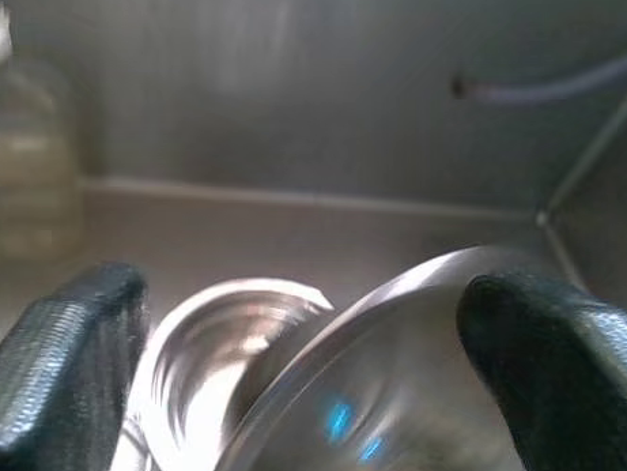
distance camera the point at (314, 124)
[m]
Roughly 0.384 m from the viewpoint.
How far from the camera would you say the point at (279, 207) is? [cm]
Maybe 42.8 cm.
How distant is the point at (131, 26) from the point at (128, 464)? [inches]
Around 9.7 in, point to point.
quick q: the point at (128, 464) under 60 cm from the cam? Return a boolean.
true
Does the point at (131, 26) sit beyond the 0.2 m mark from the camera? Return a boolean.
true
